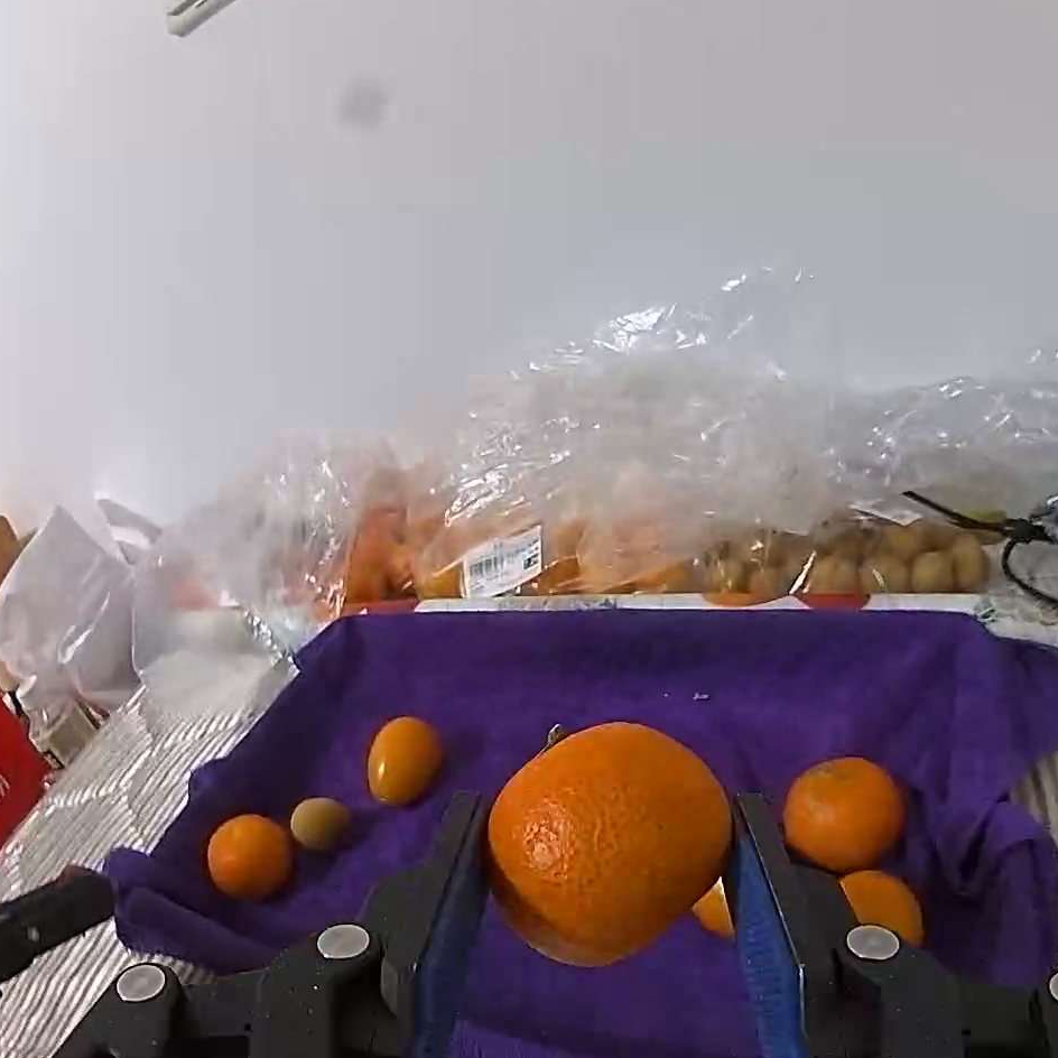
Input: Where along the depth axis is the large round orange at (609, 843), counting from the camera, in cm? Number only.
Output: 9.6
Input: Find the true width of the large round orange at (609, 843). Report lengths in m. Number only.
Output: 0.039
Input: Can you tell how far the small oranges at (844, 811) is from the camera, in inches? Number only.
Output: 8.2
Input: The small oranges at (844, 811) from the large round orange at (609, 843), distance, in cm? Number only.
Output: 13.7
